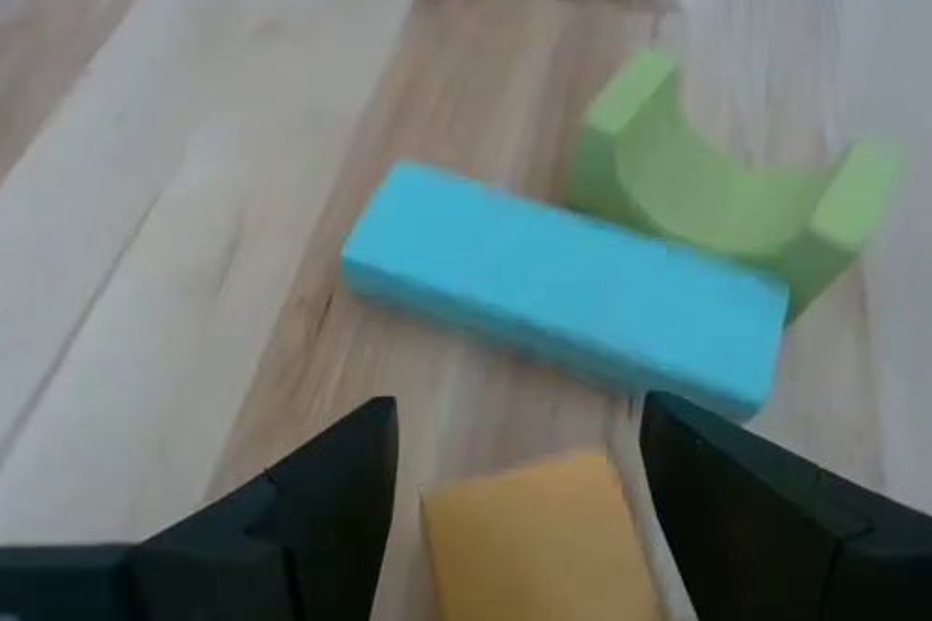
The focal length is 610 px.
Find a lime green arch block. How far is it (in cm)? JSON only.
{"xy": [728, 174], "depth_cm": 14.8}
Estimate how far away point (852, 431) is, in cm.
12.0
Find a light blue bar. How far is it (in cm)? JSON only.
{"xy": [569, 296], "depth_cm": 11.9}
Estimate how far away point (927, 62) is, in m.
0.17
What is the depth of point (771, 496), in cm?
6.9
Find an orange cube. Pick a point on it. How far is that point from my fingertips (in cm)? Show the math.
Where the fingertips would meet: at (525, 422), depth: about 10.9 cm
Orange cube: at (539, 545), depth: about 8.3 cm
Ahead = object depth - fingertip depth = 8.3 - 10.9 = -2.6 cm
Right of the fingertips: about 0.0 cm
Down from the fingertips: about 1.2 cm
Total distance = sqrt(ahead^2 + right^2 + down^2) = sqrt((-2.6)^2 + 0.0^2 + 1.2^2) = 2.9 cm
